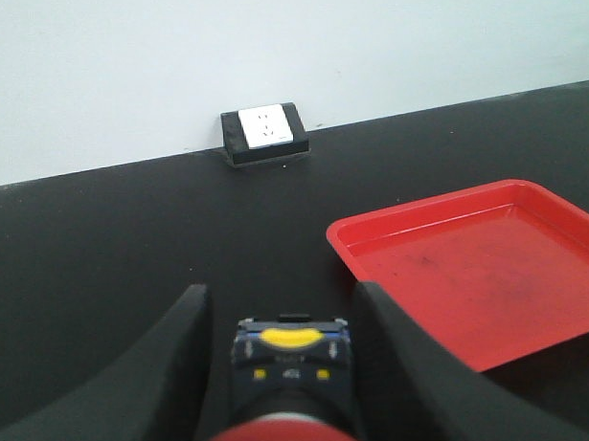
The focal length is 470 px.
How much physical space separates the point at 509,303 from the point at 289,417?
508mm

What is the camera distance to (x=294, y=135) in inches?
34.62

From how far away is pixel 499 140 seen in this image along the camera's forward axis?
0.898 metres

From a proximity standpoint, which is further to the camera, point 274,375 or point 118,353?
point 118,353

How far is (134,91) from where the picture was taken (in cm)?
82.2

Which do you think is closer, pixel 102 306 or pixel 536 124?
pixel 102 306

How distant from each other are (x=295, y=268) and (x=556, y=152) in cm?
55.1

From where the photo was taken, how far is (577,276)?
0.569 m

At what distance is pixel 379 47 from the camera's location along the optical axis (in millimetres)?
936

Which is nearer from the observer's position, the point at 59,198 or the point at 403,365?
the point at 403,365

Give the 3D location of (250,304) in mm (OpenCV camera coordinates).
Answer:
(-51, 98, 555)

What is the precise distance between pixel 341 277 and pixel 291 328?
477mm

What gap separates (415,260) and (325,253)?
115 millimetres

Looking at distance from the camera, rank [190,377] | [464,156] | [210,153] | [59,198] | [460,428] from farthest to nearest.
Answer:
[210,153] > [464,156] > [59,198] > [190,377] > [460,428]

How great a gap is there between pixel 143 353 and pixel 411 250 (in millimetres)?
570

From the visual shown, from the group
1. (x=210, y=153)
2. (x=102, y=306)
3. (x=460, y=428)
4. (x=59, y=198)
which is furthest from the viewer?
(x=210, y=153)

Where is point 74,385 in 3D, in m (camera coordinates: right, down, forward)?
(-0.216, 0.162, 0.471)

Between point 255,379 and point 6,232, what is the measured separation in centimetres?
73.3

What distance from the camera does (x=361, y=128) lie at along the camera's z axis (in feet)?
3.201

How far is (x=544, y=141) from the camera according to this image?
88.9 centimetres

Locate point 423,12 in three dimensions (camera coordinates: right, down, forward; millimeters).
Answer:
(256, -413, 929)

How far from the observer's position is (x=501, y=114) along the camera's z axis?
1003 mm

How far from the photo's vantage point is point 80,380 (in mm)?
476
